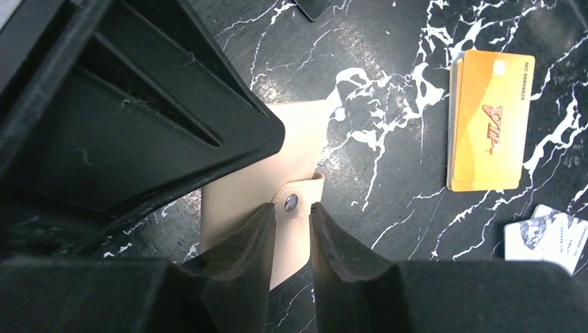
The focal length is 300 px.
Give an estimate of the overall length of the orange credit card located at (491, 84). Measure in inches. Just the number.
3.6
